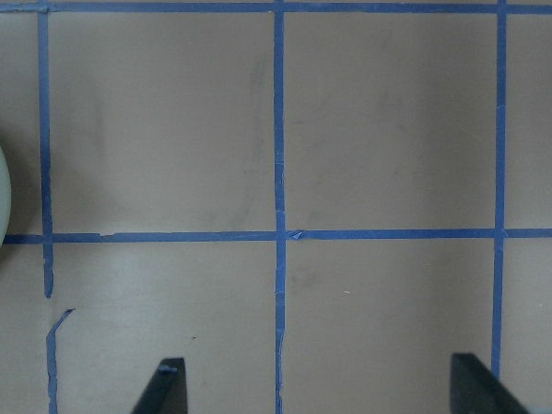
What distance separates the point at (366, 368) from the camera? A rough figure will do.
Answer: 0.47 m.
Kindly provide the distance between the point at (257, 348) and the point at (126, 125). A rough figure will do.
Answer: 0.27 m.
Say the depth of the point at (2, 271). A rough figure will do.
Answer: 0.46 m.
